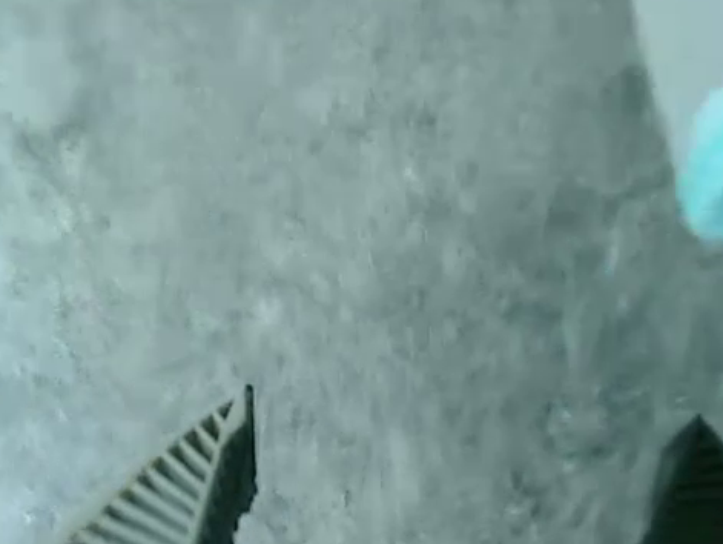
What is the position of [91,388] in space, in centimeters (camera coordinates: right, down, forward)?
(-8.4, 3.6, 21.0)

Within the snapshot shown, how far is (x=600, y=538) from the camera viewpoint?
0.18 m

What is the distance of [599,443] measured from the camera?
187 millimetres

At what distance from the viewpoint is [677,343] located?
18.8 cm

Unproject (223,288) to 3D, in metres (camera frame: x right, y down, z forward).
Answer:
(-0.042, 0.005, 0.209)

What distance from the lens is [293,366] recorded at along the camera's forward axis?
20.3cm

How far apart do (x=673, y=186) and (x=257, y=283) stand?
0.391ft

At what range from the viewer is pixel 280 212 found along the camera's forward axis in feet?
0.69

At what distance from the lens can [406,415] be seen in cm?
19.6

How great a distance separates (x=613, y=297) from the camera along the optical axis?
0.628 feet

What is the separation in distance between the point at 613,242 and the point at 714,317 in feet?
0.10

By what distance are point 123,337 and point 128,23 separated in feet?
0.33

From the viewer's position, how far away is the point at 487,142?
0.665ft

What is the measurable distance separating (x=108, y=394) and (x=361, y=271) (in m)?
0.09

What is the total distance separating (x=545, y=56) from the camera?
203 millimetres

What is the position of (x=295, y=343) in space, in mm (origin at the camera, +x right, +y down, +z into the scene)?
(-20, 21, 204)

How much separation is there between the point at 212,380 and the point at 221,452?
0.10 meters

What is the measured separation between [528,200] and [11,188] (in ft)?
0.53
